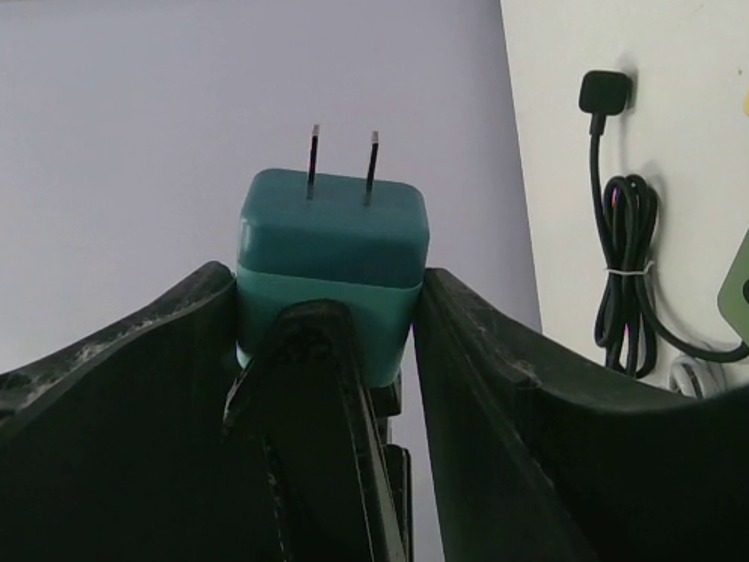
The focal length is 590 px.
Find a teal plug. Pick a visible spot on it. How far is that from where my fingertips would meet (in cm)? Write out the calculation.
Where the fingertips would meet: pixel (323, 279), depth ≈ 14.9 cm
Teal plug: pixel (332, 241), depth ≈ 12.4 cm
Forward = object depth − fingertip depth = 12.4 − 14.9 = -2.5 cm
Right of the fingertips ≈ 0.2 cm
Down from the fingertips ≈ -1.1 cm
Distance = √(forward² + right² + down²) = √((-2.5)² + 0.2² + (-1.1)²) = 2.7 cm
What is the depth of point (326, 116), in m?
0.790
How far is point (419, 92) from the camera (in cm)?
80.2
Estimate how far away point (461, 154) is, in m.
0.788
